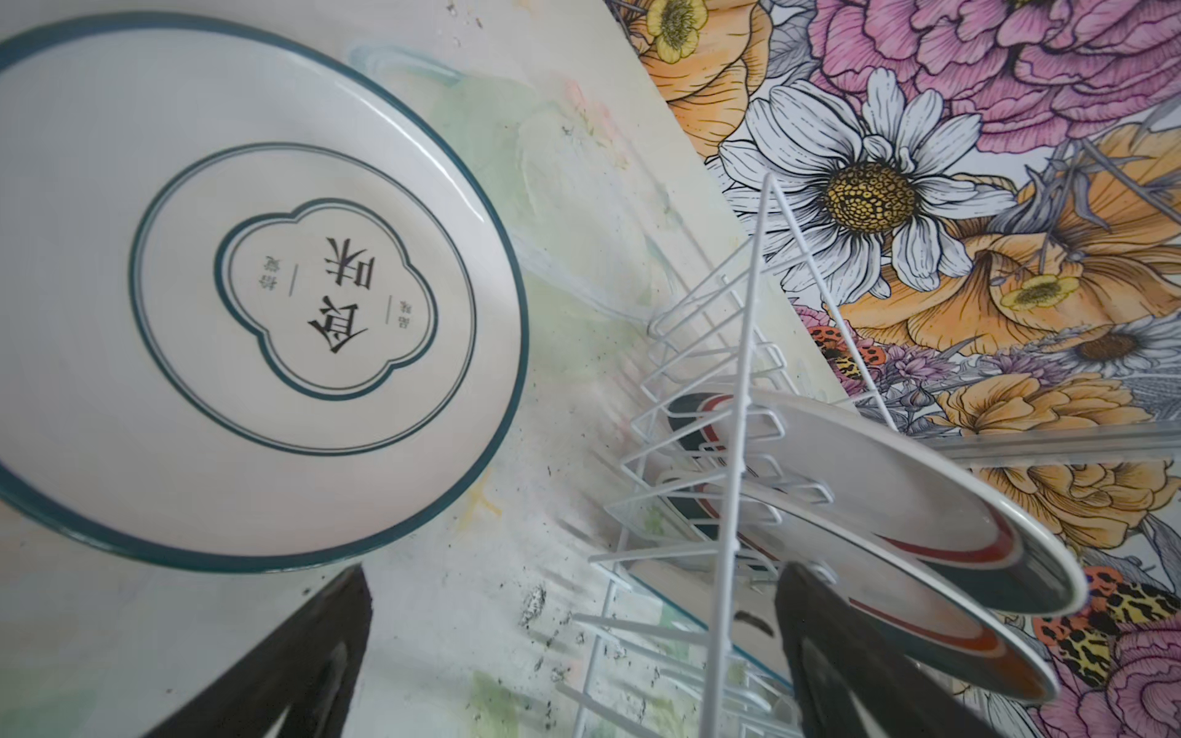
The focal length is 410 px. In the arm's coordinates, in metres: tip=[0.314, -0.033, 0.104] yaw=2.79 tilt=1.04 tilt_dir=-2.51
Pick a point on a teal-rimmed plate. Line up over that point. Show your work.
Teal-rimmed plate: at (256, 288)
Going straight down, the gripper lands at: (394, 559)
Gap right in the picture ~ -0.063 m
Gap up in the picture ~ 0.087 m
Picture right, in the arm's axes = (cos(yaw), sin(yaw)) = (cos(2.79), sin(2.79)) = (-0.939, 0.344)
Picture up, in the arm's axes = (-sin(yaw), cos(yaw)) = (-0.344, -0.939)
Move = gap right * picture right + gap up * picture up = -0.063 * (-0.939, 0.344) + 0.087 * (-0.344, -0.939) = (0.029, -0.103) m
Goal = tip + move = (0.314, -0.033) + (0.029, -0.103) = (0.343, -0.136) m
Distance to move = sqrt(0.029**2 + (-0.103)**2) = 0.107 m
Lined up to begin with (within 0.02 m)? 0.107 >= 0.02, so no
